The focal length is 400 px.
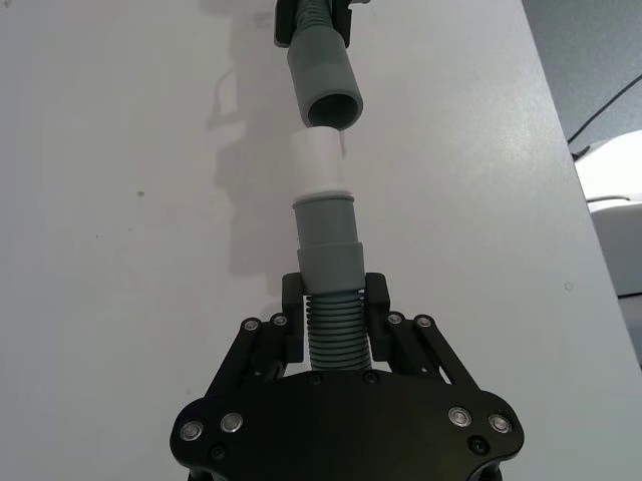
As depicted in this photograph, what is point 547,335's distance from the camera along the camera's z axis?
0.212 metres

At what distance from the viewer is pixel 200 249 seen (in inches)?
9.39

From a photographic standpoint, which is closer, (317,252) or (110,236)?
(317,252)

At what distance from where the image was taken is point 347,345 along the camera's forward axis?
0.146 meters

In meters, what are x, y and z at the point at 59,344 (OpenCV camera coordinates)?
(-0.148, 0.058, 0.222)

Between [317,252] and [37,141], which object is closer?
[317,252]

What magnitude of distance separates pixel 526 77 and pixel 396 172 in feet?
0.393

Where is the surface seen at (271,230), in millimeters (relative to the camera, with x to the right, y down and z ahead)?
(-30, -7, 241)

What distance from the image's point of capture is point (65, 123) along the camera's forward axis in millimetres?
276

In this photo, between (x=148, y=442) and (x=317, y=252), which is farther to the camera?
(x=148, y=442)

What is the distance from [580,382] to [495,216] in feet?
0.325

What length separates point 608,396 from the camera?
0.658 feet

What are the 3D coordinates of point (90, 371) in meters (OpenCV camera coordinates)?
(-0.127, 0.072, 0.217)

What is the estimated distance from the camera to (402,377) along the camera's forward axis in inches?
4.20

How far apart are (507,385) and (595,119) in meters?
0.872

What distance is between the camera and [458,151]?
0.253 m

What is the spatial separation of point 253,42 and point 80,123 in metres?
0.137

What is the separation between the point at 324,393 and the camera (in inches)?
3.93

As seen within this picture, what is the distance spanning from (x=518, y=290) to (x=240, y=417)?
0.600ft

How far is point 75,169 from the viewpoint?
262 millimetres
